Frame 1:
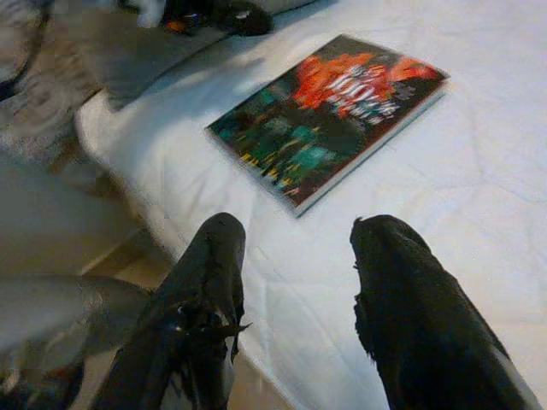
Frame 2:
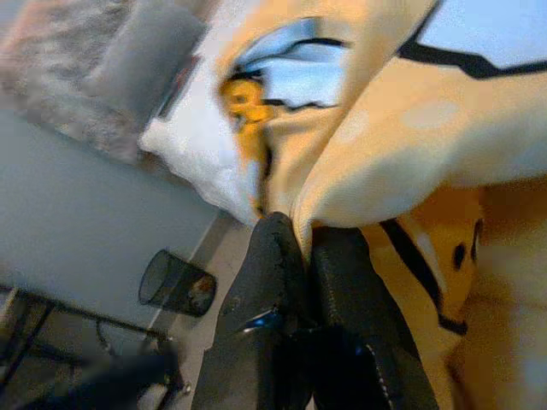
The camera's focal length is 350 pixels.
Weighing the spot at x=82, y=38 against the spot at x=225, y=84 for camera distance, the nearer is the spot at x=225, y=84.
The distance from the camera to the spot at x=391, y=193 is 7 centimetres.
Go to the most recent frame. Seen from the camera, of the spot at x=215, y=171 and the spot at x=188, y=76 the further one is the spot at x=188, y=76.
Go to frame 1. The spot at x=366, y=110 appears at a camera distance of 31 centimetres.
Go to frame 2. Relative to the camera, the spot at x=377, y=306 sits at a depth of 6 centimetres.
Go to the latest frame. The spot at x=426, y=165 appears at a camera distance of 7 centimetres.
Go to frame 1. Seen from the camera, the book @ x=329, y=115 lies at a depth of 32 centimetres.
